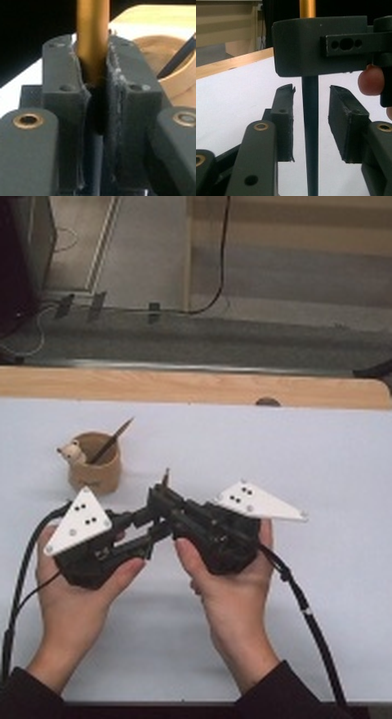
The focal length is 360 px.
Input: Guess how far the point at (115, 129) is from the lens. Measure in inches.
Output: around 3.5 inches
Input: How far back from the lens is the point at (131, 75) (inches)?
Output: around 3.5 inches
Input: Tell me the distance from the viewpoint to the point at (74, 134). Measure in inches.
Output: around 3.3 inches
Input: Quick one: depth of the point at (129, 62) (inches)?
Output: around 3.7 inches
Input: how far is it the point at (115, 129) to the point at (72, 82)
Measure in inches.
Output: around 0.6 inches
Input: Could you estimate how far the point at (100, 15) is from the camera (inches)?
Output: around 4.0 inches
Input: depth from camera for the point at (137, 115)
Measure in inches.
Output: around 3.3 inches
